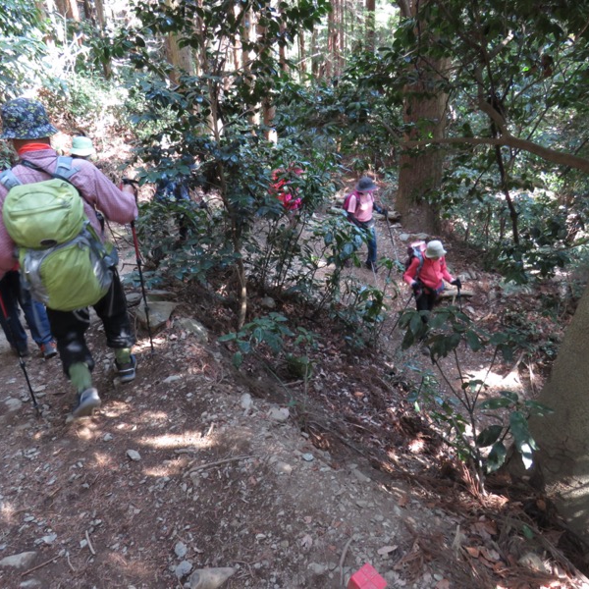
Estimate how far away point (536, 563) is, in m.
2.44
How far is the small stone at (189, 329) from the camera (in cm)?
410.2
